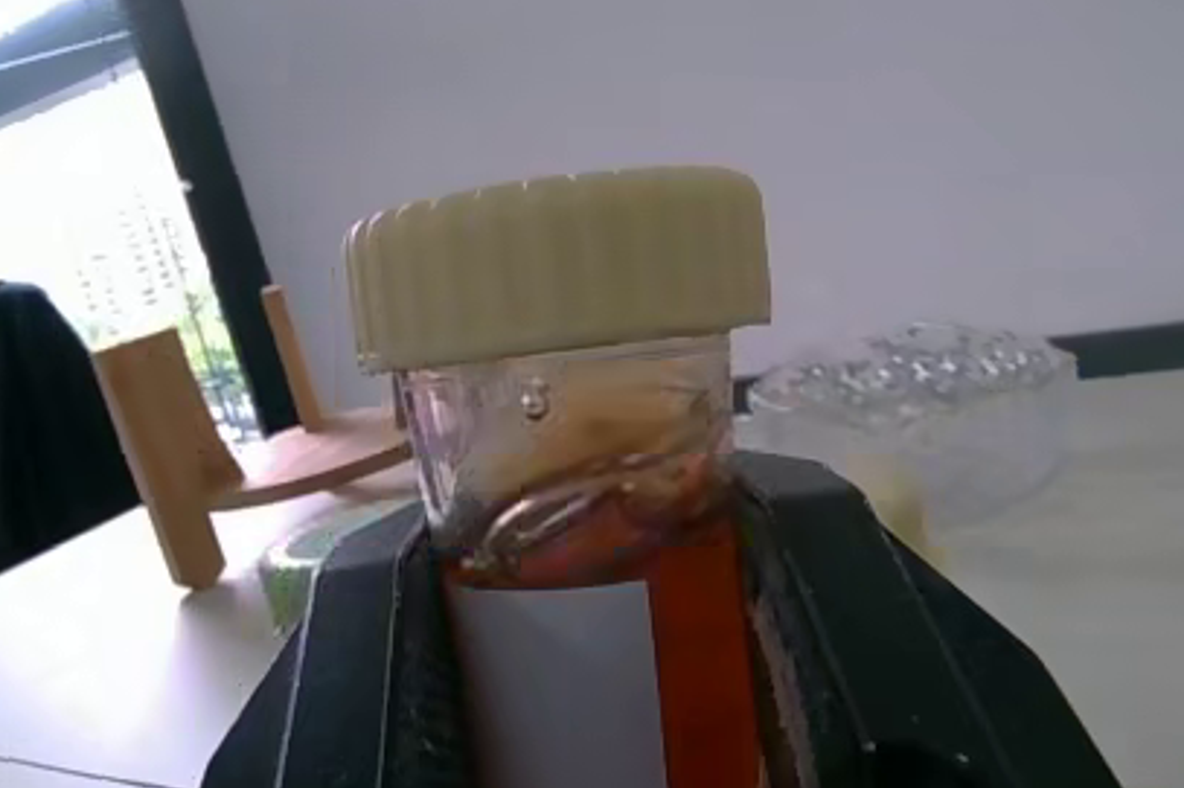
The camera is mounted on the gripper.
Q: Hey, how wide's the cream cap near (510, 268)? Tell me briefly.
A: It's about 1.1 centimetres across.
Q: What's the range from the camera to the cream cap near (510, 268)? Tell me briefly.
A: About 7.8 centimetres from the camera.
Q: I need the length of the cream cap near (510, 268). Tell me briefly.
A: I'd put the cream cap near (510, 268) at 3.0 centimetres.
